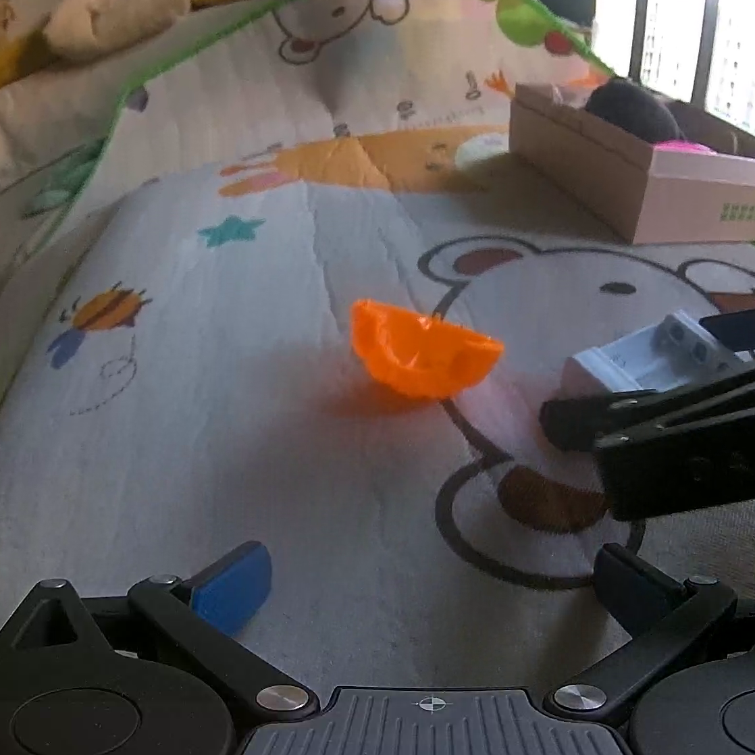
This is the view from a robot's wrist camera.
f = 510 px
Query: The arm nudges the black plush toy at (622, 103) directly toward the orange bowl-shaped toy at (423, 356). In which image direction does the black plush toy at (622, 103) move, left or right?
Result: Left
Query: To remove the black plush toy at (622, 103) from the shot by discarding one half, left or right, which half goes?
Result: Right
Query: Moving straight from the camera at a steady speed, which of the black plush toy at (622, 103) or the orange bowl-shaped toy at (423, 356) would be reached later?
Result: The black plush toy
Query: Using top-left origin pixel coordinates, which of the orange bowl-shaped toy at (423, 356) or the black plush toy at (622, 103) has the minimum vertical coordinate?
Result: The black plush toy
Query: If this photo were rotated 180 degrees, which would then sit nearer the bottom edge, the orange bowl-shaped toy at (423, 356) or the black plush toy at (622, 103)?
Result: The black plush toy
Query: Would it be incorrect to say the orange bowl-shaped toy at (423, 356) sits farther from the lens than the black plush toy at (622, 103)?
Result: Yes
